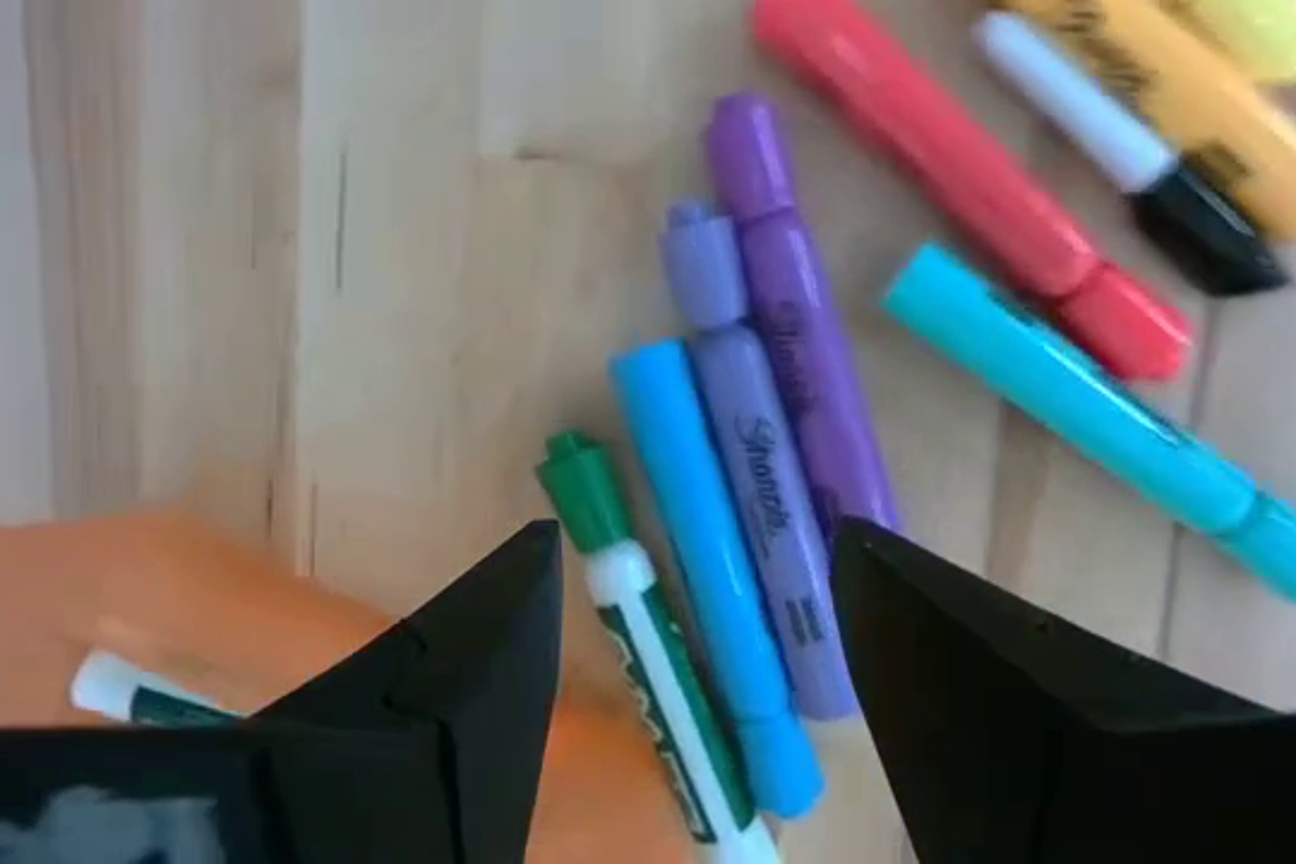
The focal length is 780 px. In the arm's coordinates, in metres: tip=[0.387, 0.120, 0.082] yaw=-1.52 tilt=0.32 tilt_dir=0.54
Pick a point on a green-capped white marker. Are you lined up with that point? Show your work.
Green-capped white marker: pixel (639, 610)
Spot straight below the gripper: (731, 485)
Error right in the image ~ -0.022 m
Error up in the image ~ -0.031 m
Image right, in the arm's axes = (cos(yaw), sin(yaw)) = (cos(-1.52), sin(-1.52)) = (0.051, -0.999)
Image up, in the arm's axes = (-sin(yaw), cos(yaw)) = (0.999, 0.051)
Move = error right * image right + error up * image up = -0.022 * (0.051, -0.999) + (-0.031) * (0.999, 0.051) = (-0.032, 0.020) m
Target = tip + move = (0.387, 0.120) + (-0.032, 0.020) = (0.355, 0.140) m
Distance to move = sqrt((-0.032)**2 + 0.020**2) = 0.038 m
Lined up (within 0.02 m)? 0.038 >= 0.02, so no
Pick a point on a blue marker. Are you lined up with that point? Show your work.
Blue marker: pixel (699, 577)
Spot straight below the gripper: (731, 485)
Error right in the image ~ -0.007 m
Error up in the image ~ -0.022 m
Image right, in the arm's axes = (cos(yaw), sin(yaw)) = (cos(-1.52), sin(-1.52)) = (0.051, -0.999)
Image up, in the arm's axes = (-sin(yaw), cos(yaw)) = (0.999, 0.051)
Move = error right * image right + error up * image up = -0.007 * (0.051, -0.999) + (-0.022) * (0.999, 0.051) = (-0.022, 0.006) m
Target = tip + move = (0.387, 0.120) + (-0.022, 0.006) = (0.365, 0.126) m
Distance to move = sqrt((-0.022)**2 + 0.006**2) = 0.023 m
Lined up (within 0.02 m)? 0.023 >= 0.02, so no
